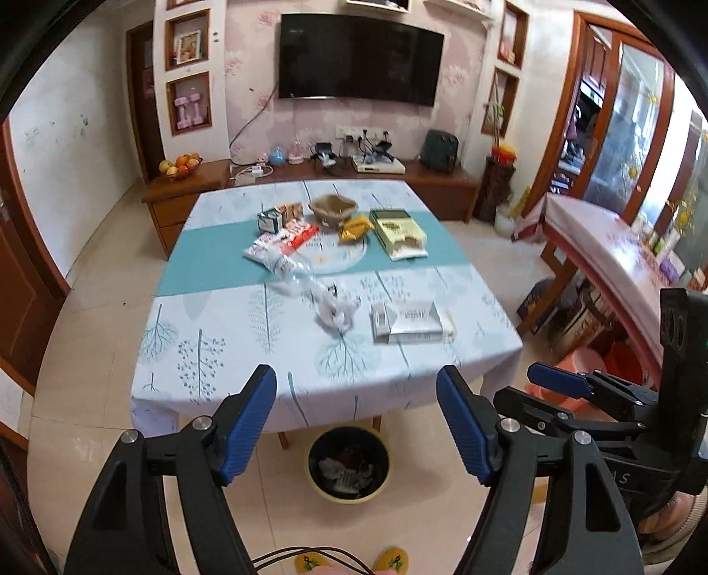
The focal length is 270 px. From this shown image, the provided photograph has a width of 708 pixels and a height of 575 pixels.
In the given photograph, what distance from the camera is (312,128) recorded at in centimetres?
156.3

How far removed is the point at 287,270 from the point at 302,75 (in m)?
1.56

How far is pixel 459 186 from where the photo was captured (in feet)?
5.72

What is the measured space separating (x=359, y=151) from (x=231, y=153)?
90.4cm

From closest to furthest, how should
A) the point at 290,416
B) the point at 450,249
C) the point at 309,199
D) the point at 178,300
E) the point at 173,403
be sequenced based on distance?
the point at 173,403, the point at 290,416, the point at 178,300, the point at 450,249, the point at 309,199

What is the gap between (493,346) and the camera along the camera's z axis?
16.33 inches

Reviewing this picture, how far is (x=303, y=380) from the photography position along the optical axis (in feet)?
1.17

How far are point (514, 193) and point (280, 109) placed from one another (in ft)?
6.41

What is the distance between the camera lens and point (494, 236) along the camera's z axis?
194.1cm

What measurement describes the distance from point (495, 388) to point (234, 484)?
2.884 ft

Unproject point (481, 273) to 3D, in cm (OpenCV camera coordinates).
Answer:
(82.1, -17.2, 160.9)

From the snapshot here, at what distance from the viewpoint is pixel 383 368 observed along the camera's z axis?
14.95 inches

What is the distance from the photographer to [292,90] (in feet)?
4.24

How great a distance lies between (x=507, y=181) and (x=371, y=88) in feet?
4.07

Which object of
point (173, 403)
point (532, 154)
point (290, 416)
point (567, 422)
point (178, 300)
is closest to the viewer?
point (567, 422)

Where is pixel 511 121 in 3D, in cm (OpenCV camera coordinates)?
(131.9, -148.4, 162.5)

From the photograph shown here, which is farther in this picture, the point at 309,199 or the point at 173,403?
the point at 309,199

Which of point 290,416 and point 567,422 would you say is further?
point 290,416

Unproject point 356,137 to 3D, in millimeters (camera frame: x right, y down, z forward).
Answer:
(28, -1142, 1676)

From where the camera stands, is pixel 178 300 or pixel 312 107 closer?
pixel 178 300

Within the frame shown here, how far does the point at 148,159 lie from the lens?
2.19 meters

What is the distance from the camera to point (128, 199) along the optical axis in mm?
2055

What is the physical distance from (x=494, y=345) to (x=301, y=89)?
5.693 feet
